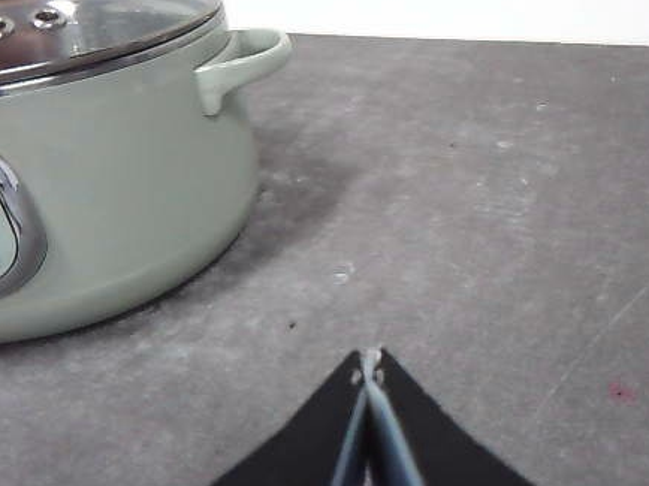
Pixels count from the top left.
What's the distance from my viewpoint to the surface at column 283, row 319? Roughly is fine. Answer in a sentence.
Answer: From the viewpoint of this photo, the surface at column 283, row 319 is 14 in away.
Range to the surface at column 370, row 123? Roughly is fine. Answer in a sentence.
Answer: The surface at column 370, row 123 is at a depth of 22 in.
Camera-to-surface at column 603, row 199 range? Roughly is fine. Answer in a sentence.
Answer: Measured from the camera, the surface at column 603, row 199 is 17 in away.
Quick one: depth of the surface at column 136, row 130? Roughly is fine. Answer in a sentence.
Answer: Looking through the camera, the surface at column 136, row 130 is about 12 in away.
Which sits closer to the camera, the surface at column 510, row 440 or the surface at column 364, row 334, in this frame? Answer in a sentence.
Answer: The nearer to the camera, of the surface at column 510, row 440 and the surface at column 364, row 334, is the surface at column 510, row 440.
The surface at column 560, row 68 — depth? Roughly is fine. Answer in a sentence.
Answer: The estimated depth of the surface at column 560, row 68 from the camera is 25 in.
